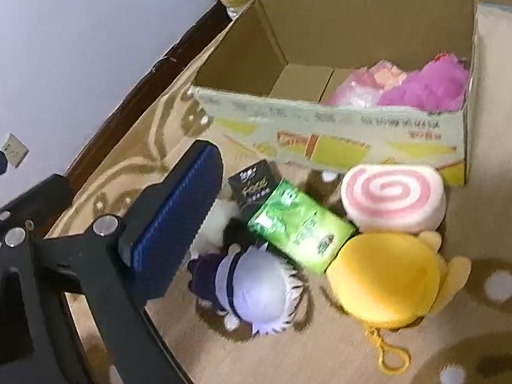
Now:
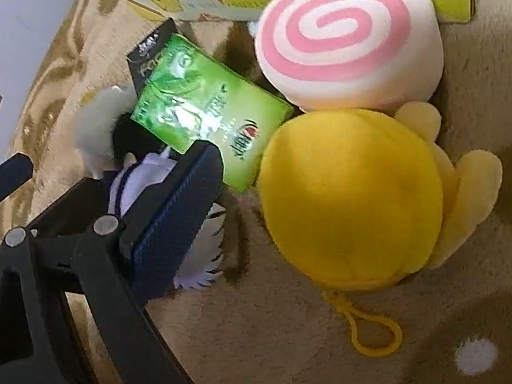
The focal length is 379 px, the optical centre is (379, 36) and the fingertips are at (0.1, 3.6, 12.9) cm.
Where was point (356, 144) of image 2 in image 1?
[392, 248]
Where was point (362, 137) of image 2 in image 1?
[397, 245]
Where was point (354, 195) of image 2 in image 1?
[392, 274]
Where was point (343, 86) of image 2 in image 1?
[391, 221]
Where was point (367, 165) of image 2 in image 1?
[398, 259]
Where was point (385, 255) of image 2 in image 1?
[405, 307]
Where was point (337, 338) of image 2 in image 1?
[367, 363]
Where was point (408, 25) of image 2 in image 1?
[429, 193]
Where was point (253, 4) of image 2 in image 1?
[331, 164]
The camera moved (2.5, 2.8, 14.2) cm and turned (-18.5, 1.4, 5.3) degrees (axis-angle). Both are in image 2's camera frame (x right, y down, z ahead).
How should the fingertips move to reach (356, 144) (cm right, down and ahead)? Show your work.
In image 1: (392, 248)
Lens distortion: too large to triangulate
Depth by eye: about 13.0 cm
Right of the camera = (x - centre x) * depth / focal length = (356 - 379) * 13.0 / 379 = -0.8 cm
Down from the camera = (y - centre y) * depth / focal length = (144 - 36) * 13.0 / 379 = 3.7 cm
Offset = (right, down, depth) - fingertips = (-0.8, 3.7, 13.0) - (0.1, 3.6, 12.9) = (-0.9, 0.1, 0.1) cm
Between the fingers? yes
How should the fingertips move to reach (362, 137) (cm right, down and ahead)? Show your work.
In image 1: (397, 245)
Lens distortion: too large to triangulate
Depth by eye: about 13.0 cm
Right of the camera = (x - centre x) * depth / focal length = (362 - 379) * 13.0 / 379 = -0.6 cm
Down from the camera = (y - centre y) * depth / focal length = (137 - 36) * 13.0 / 379 = 3.5 cm
Offset = (right, down, depth) - fingertips = (-0.6, 3.5, 13.0) - (0.1, 3.6, 12.9) = (-0.7, -0.1, 0.1) cm
Between the fingers? yes
